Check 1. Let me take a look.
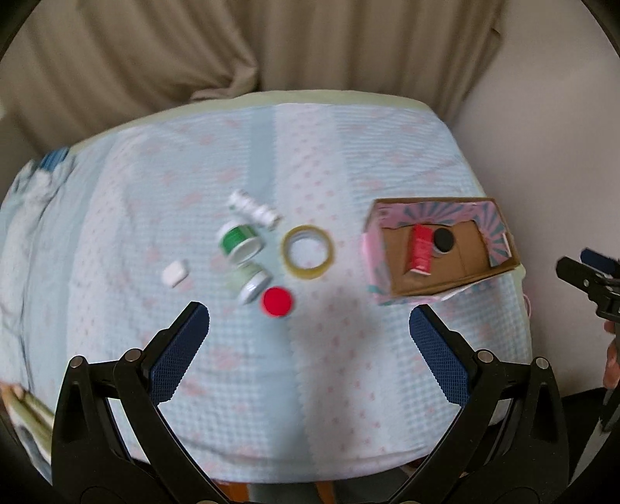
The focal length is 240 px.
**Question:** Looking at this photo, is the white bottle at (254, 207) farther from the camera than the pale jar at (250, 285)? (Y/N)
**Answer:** Y.

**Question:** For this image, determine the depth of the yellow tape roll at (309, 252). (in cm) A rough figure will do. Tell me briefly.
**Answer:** Close to 47 centimetres.

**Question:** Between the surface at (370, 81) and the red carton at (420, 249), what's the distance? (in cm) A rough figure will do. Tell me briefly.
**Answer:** Roughly 71 centimetres in a straight line.

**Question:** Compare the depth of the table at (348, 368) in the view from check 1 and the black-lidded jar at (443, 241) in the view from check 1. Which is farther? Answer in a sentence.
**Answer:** I think the black-lidded jar.

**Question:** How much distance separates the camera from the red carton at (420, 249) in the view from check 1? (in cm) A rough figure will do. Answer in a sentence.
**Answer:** It's 42 centimetres away.

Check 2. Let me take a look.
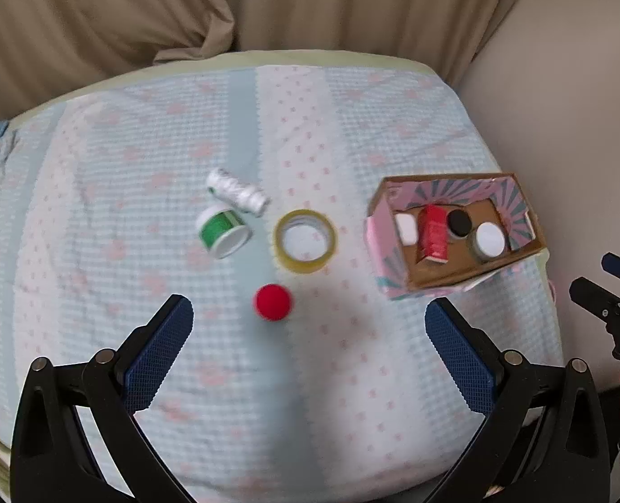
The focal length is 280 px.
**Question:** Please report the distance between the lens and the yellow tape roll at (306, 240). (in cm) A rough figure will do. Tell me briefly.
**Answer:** Roughly 46 centimetres from the viewpoint.

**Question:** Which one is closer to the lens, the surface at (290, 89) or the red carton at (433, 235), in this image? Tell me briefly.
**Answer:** The red carton at (433, 235), by the look of it.

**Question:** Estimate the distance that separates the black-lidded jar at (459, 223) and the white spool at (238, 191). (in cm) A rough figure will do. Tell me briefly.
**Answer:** About 39 centimetres.

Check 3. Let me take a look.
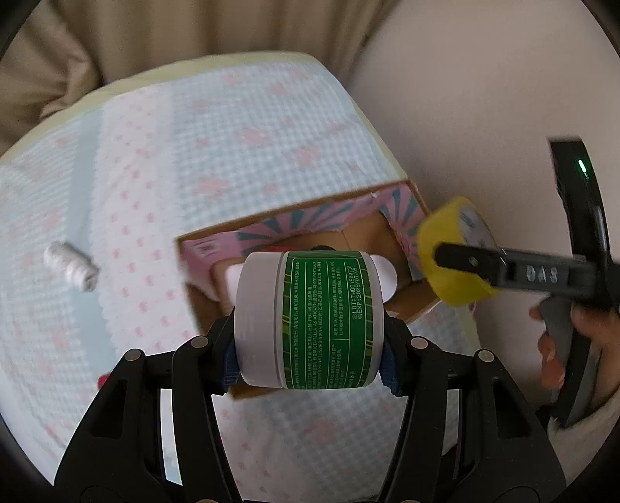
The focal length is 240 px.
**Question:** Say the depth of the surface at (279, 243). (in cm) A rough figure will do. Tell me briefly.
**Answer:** Maybe 32 centimetres.

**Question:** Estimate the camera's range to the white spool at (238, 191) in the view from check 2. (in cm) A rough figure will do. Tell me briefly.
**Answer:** Looks like 43 centimetres.

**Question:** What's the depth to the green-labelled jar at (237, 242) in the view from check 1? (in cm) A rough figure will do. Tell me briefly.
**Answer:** Around 41 centimetres.

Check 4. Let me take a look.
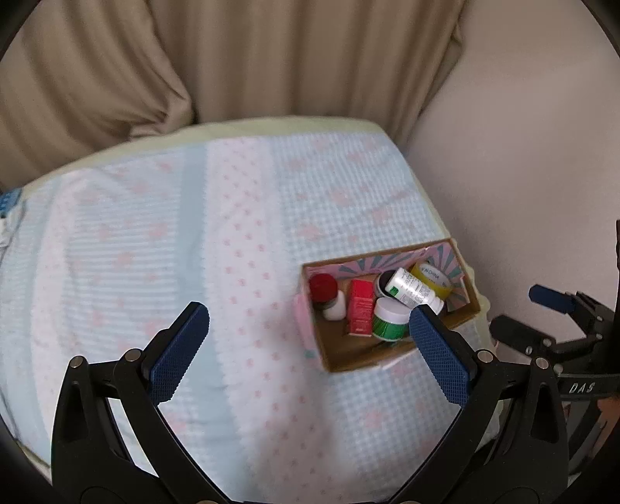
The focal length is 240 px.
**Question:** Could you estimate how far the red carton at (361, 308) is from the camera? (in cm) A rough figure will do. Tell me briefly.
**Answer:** About 39 centimetres.

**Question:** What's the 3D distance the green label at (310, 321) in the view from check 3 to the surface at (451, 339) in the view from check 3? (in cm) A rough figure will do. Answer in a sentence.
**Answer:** The distance is about 40 centimetres.

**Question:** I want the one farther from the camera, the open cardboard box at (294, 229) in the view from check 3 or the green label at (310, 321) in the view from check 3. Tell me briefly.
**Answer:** The open cardboard box, by depth.

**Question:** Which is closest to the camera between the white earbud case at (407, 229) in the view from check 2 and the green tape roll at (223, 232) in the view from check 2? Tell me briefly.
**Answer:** Going with the green tape roll.

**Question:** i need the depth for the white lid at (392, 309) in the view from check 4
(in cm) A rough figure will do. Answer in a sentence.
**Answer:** The white lid at (392, 309) in the view from check 4 sits about 37 centimetres away.

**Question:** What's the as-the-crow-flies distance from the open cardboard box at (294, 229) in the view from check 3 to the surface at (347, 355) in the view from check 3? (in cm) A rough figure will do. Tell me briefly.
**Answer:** Estimated: 23 centimetres.

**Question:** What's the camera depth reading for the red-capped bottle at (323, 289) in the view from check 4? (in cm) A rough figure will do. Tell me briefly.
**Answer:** Close to 38 centimetres.

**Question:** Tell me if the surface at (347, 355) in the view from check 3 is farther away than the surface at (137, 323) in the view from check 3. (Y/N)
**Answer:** N.

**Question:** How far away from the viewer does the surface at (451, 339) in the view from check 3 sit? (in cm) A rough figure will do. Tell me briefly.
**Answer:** Close to 35 centimetres.

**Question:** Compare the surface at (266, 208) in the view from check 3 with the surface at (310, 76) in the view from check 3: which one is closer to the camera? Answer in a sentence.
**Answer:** The surface at (266, 208) in the view from check 3 is closest.

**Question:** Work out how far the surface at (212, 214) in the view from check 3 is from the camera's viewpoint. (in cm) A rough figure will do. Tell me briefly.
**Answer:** Looks like 33 centimetres.

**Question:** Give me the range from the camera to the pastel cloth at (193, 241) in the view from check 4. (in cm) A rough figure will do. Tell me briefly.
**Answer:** Close to 46 centimetres.

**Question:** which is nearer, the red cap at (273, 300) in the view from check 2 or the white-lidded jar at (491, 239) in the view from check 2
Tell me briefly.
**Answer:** Going with the red cap.

